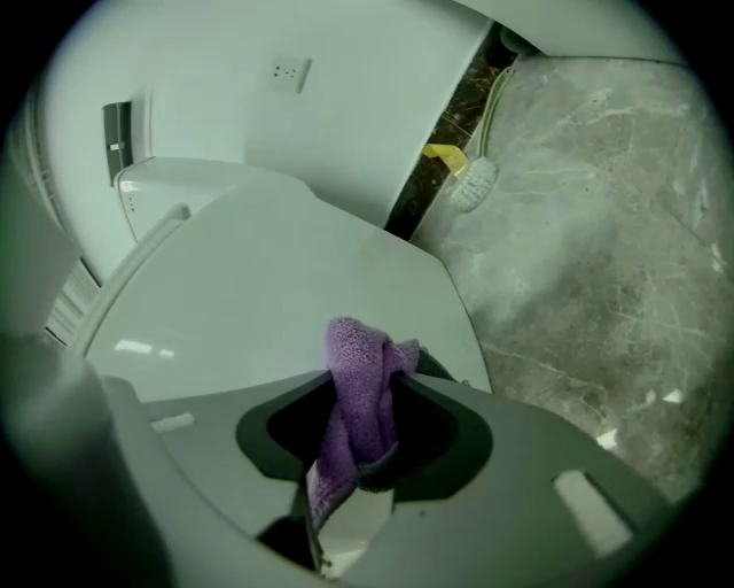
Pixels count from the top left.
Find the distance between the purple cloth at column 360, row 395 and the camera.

Roughly 8.1 centimeters

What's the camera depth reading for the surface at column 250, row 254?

Roughly 14.5 centimeters

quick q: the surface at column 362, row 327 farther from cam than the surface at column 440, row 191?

No

